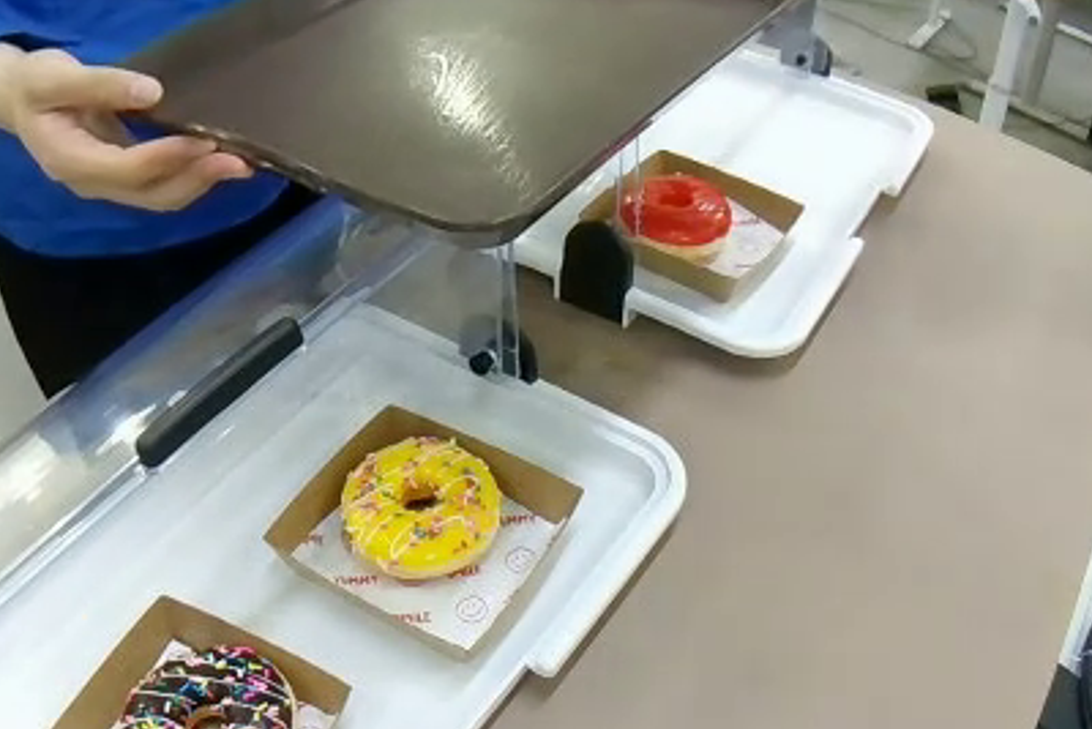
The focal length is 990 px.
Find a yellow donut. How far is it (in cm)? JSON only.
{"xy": [421, 506], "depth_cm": 58.0}
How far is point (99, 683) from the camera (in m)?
0.508
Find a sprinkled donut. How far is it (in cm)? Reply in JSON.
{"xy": [208, 722], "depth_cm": 47.6}
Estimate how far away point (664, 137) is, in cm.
86.6
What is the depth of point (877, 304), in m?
0.718
